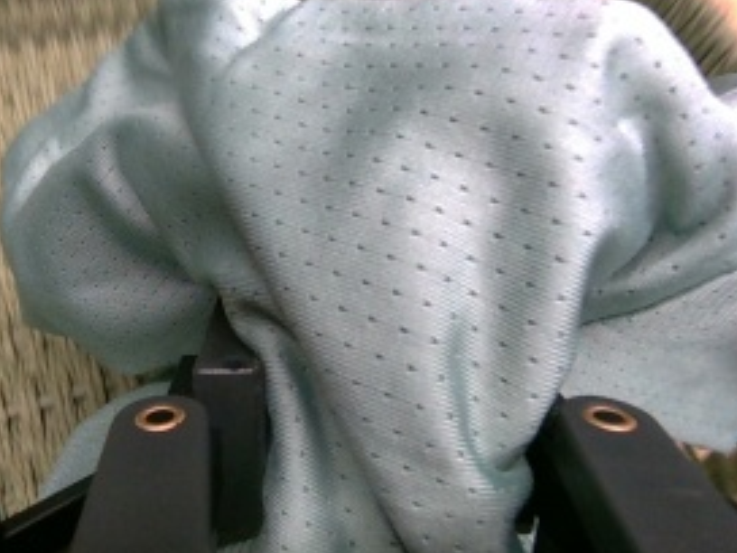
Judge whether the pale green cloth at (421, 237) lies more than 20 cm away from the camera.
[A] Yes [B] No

[B] No

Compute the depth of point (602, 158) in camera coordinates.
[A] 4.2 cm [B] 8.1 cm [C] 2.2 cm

[B] 8.1 cm

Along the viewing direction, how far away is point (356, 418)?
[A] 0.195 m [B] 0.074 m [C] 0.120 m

[B] 0.074 m

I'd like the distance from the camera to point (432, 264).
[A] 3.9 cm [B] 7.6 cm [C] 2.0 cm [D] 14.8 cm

[B] 7.6 cm

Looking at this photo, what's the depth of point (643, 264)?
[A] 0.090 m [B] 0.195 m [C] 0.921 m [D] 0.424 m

[A] 0.090 m

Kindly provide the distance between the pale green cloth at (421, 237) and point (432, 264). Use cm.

0.4 cm

